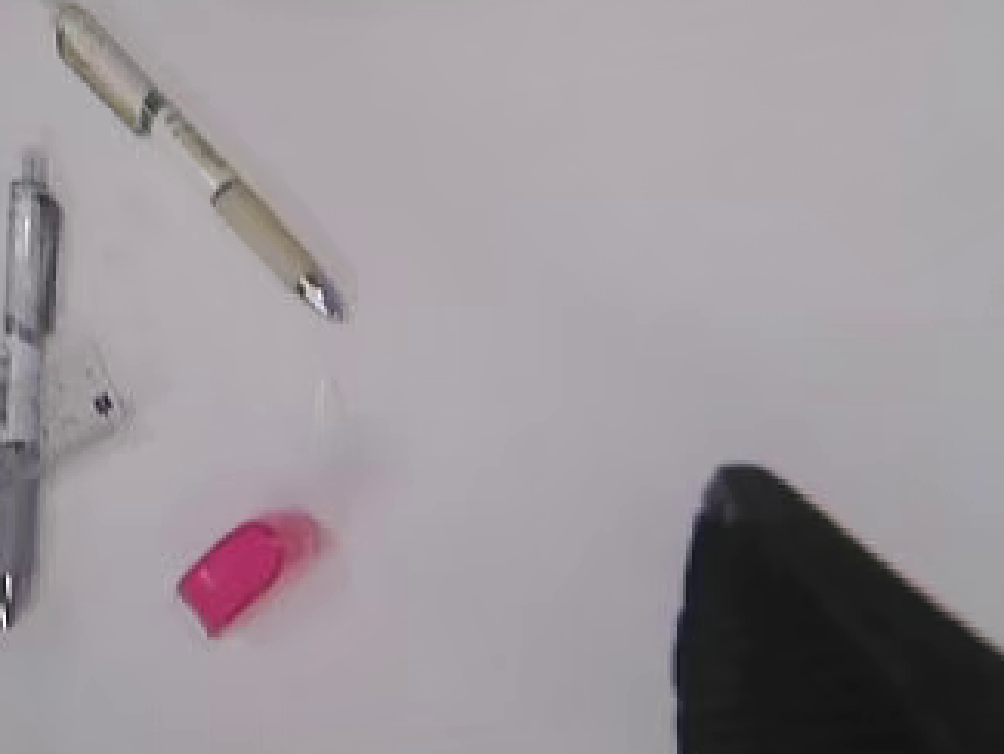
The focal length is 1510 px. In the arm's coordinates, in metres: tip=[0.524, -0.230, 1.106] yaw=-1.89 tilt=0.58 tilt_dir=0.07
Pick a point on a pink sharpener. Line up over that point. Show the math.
Pink sharpener: pixel (242, 567)
Spot straight below the gripper: (552, 394)
Gap right in the image: about -0.083 m
Gap up in the image: about -0.045 m
Image right, in the arm's axes = (cos(yaw), sin(yaw)) = (cos(-1.89), sin(-1.89)) = (-0.314, -0.949)
Image up, in the arm's axes = (-sin(yaw), cos(yaw)) = (0.949, -0.314)
Move = gap right * image right + gap up * image up = -0.083 * (-0.314, -0.949) + (-0.045) * (0.949, -0.314) = (-0.017, 0.093) m
Target = tip + move = (0.524, -0.230) + (-0.017, 0.093) = (0.507, -0.137) m
Distance to move = sqrt((-0.017)^2 + 0.093^2) = 0.095 m
Already lined up (within 0.02 m)? 0.095 >= 0.02, so no
